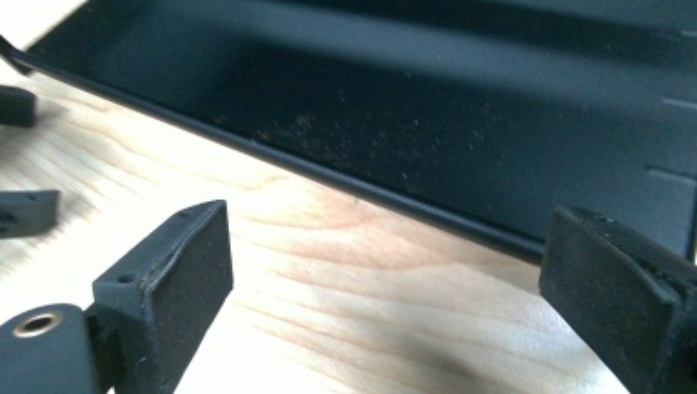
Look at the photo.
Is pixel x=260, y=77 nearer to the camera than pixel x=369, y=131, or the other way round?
pixel x=369, y=131
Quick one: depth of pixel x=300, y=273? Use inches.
7.0
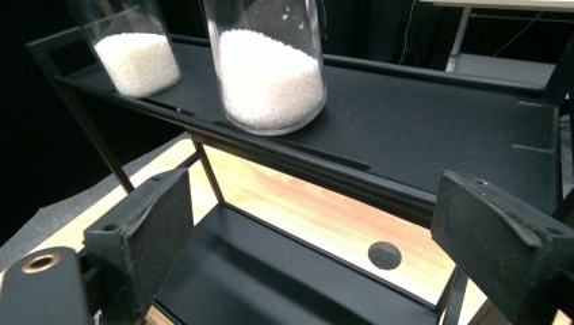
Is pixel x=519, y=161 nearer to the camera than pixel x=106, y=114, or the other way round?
pixel x=519, y=161
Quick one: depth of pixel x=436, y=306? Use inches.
13.6
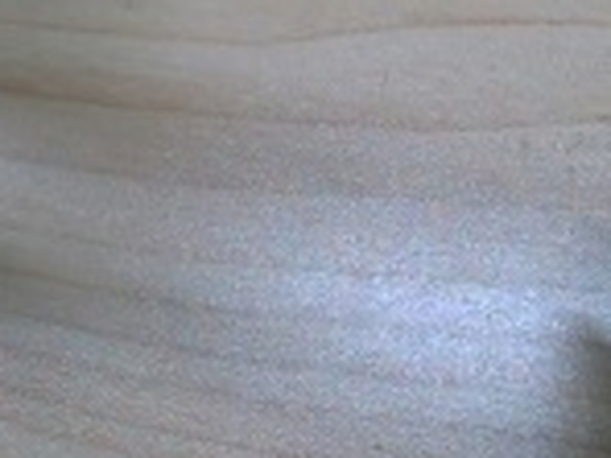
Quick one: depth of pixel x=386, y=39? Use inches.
6.3
